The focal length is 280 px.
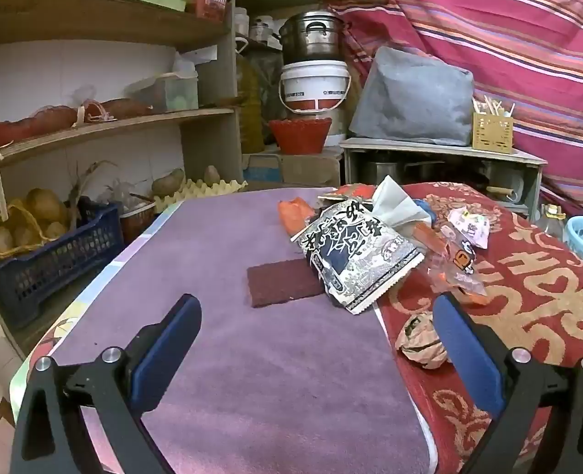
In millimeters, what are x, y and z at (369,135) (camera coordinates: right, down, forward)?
(317, -417, 1078)

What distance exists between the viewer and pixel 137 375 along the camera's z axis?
2.57 inches

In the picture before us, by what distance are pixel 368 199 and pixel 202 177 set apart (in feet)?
2.708

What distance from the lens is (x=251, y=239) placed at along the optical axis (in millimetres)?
425

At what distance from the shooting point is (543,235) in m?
0.319

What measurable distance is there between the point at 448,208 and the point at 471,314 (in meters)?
0.312

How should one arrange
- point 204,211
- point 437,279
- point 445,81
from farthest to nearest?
1. point 445,81
2. point 204,211
3. point 437,279

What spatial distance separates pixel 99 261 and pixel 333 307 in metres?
0.499

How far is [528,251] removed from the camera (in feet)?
0.985

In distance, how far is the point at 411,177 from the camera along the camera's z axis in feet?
3.762

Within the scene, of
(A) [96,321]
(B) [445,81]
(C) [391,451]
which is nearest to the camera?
(C) [391,451]

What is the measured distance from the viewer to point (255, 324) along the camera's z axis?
254mm

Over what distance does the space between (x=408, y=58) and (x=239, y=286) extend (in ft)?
3.333

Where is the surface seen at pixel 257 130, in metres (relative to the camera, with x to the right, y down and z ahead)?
(-0.145, -0.431, 1.100)

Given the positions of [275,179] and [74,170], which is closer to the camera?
[74,170]

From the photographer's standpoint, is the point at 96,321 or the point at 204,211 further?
the point at 204,211

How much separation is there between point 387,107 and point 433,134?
206 mm

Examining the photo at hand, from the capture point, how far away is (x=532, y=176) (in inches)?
28.22

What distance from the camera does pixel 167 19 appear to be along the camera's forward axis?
0.547m

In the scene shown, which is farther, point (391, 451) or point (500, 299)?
point (500, 299)

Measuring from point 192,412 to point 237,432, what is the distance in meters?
0.037

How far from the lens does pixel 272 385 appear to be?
0.621ft

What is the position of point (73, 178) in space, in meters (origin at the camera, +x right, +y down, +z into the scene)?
(-0.602, -0.143, 0.591)
